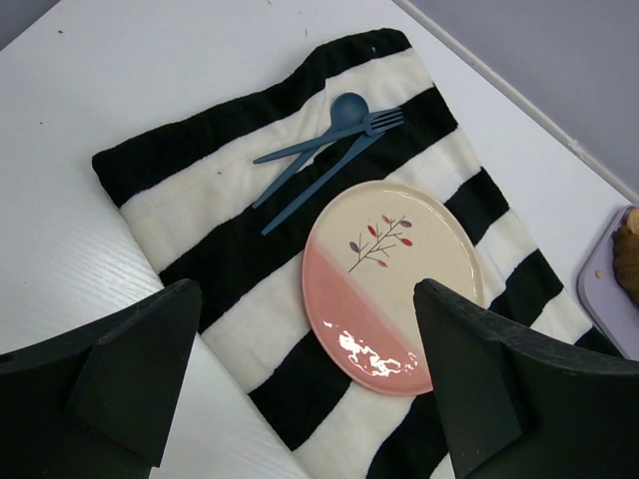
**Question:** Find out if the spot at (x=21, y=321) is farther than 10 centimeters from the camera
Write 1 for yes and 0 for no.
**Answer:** 1

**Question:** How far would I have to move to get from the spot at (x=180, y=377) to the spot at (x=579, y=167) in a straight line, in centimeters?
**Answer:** 64.0

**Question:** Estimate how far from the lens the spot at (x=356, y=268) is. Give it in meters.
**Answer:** 0.374

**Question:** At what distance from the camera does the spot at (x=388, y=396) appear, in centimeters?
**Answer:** 35.5

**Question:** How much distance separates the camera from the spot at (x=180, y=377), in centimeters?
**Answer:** 13.0

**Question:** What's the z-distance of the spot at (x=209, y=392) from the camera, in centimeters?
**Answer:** 30.6

